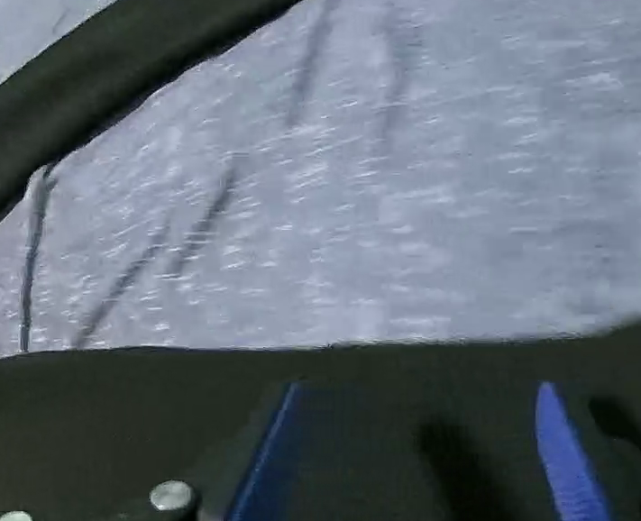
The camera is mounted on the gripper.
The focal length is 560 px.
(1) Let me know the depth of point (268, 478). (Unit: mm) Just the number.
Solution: 95
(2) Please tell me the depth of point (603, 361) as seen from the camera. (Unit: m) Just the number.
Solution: 0.154
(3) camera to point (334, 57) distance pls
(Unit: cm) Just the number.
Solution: 27.0
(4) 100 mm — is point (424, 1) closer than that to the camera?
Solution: No
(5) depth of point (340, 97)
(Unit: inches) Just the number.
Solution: 10.1
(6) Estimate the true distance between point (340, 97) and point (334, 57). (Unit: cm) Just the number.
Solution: 3.0
